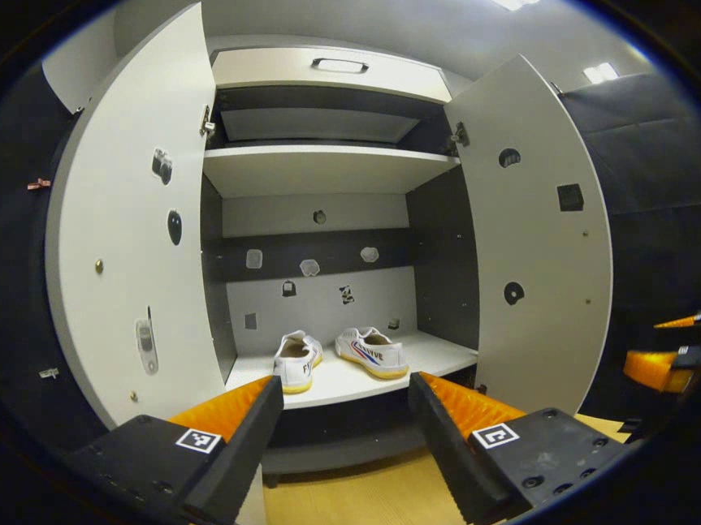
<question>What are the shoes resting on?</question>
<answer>They are resting on a white shelf inside an open cabinet.</answer>
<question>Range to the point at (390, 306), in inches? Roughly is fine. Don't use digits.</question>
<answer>Twenty-seven inches.</answer>
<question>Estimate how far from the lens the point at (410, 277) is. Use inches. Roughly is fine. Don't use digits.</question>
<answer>Twenty-eight inches.</answer>
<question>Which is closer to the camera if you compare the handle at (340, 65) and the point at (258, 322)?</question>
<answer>The handle at (340, 65).</answer>
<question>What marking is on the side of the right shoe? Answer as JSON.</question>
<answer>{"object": "right shoe", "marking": "red and blue stripes with dark lettering"}</answer>
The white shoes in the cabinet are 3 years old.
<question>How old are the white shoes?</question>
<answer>3 years old</answer>
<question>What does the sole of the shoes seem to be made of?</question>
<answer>The soles seem to be made of rubber.</answer>
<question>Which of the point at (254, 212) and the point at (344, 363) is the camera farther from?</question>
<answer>The point at (254, 212).</answer>
